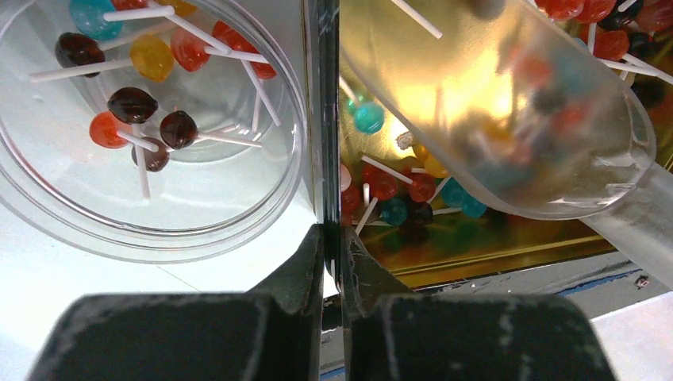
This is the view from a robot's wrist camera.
Input: Tell me whether point [148, 266] is closer to the camera than point [213, 45].
Output: nope
Input: Between point [231, 217] and point [244, 94], what's the distance in inches? Leave out the unit.
Output: 2.7
Input: Let me know the depth of point [3, 148]. Answer in inches. Leave out the unit.
Output: 5.5
Input: How far is point [125, 97] from where the picture was taken in inches? Leave out the unit.
Output: 4.9
Input: Tell which is farther away: point [244, 94] or point [231, 217].
Output: point [231, 217]
